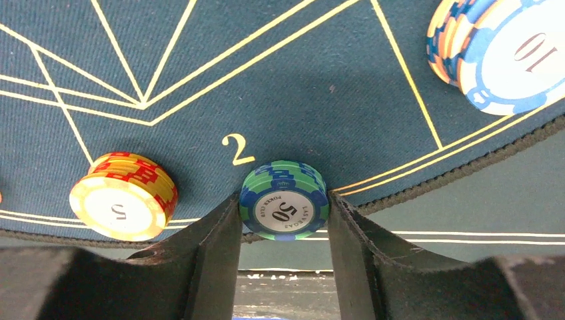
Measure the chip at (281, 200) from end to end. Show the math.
Actual size ≈ 3.9 cm
Endpoints: (240, 200), (327, 200)
Size in pixels = 327 - 240 = 87 px
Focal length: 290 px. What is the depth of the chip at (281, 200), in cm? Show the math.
Depth = focal length * actual size / size in pixels = 290 * 3.9 / 87 = 13.0 cm
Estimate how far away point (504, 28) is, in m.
0.078
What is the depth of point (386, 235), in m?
0.092
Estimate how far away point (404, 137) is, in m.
0.125
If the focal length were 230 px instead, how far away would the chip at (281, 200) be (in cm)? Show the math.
Depth = focal length * actual size / size in pixels = 230 * 3.9 / 87 = 10.3 cm
